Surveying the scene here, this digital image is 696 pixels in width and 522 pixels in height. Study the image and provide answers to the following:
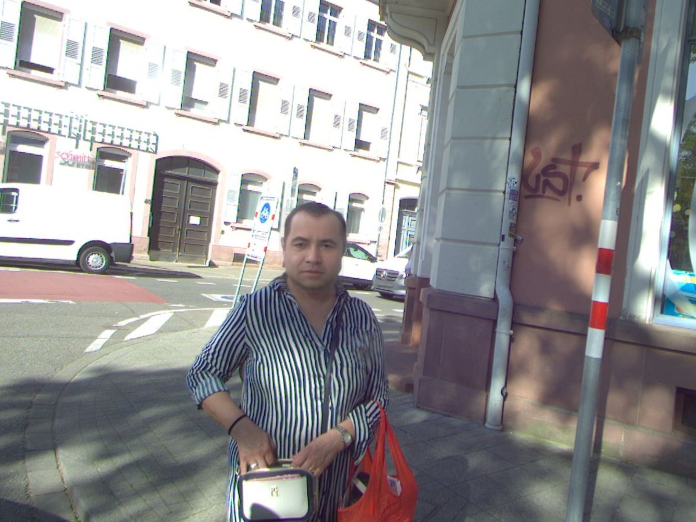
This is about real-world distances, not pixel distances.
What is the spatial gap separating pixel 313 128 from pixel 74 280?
41.2ft

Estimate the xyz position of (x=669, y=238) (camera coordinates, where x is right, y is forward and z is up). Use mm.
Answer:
(2266, 3820, 153)

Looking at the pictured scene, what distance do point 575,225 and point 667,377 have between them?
3.87 ft

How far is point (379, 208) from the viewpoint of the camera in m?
24.8

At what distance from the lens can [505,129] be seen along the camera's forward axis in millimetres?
4329

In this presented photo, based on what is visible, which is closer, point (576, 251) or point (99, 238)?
point (576, 251)

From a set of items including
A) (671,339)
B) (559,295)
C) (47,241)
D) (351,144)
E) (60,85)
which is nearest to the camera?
(671,339)

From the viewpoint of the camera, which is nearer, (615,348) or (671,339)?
(671,339)

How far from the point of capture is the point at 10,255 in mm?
13710

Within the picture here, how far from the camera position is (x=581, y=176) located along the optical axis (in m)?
4.03

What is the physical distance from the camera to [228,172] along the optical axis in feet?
70.2

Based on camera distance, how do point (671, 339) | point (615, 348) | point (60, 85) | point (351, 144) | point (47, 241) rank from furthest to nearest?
point (351, 144)
point (60, 85)
point (47, 241)
point (615, 348)
point (671, 339)

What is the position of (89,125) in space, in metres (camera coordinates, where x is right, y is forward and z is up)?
(-8.08, 18.99, 4.12)

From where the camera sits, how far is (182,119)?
20.5 meters

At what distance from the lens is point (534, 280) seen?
4.20 m

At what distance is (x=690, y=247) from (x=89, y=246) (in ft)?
45.4

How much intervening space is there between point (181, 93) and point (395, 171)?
931 cm

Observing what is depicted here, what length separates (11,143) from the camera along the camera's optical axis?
18412 millimetres

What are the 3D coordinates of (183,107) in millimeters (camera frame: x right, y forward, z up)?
(-5672, 20735, 5176)

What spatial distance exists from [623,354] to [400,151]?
22.3 meters

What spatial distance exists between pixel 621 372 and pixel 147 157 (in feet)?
61.7

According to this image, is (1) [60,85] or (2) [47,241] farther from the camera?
(1) [60,85]

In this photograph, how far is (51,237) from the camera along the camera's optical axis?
14029 millimetres
